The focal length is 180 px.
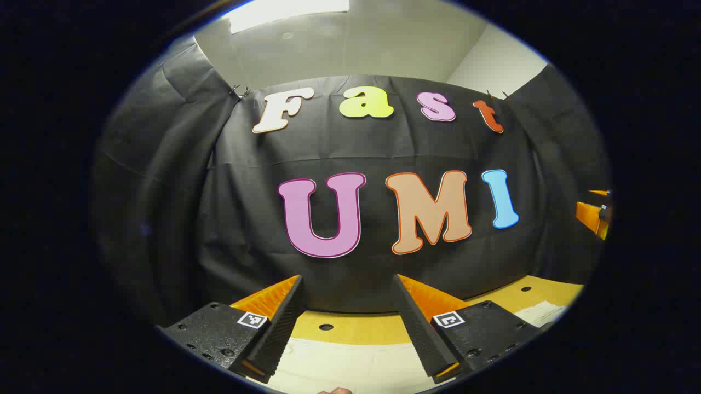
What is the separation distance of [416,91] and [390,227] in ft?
2.304

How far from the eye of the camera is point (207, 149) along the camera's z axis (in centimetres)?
57.3

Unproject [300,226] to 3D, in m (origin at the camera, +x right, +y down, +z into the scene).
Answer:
(-0.161, 0.096, 0.543)

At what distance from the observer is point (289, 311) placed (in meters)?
0.089

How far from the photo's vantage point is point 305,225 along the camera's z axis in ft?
1.782

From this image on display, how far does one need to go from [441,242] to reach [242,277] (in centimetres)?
74.4

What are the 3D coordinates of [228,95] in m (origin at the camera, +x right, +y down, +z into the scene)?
(-0.692, -0.677, 0.628)

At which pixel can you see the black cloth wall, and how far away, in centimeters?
(241, 219), 55.7 centimeters

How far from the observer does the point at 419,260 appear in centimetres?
51.5

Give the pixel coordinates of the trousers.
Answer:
[350,366]

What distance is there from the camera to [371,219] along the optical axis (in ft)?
1.753

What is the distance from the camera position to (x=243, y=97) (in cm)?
68.9

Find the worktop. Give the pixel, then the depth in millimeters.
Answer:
[378, 328], 427 millimeters

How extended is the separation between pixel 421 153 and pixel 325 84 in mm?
594

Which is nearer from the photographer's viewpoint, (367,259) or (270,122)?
(367,259)

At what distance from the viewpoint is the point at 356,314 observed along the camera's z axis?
0.524m

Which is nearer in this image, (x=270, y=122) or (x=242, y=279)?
(x=242, y=279)

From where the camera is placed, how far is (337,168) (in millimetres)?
568

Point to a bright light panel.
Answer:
(287, 11)

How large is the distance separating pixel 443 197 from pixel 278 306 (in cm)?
58.1
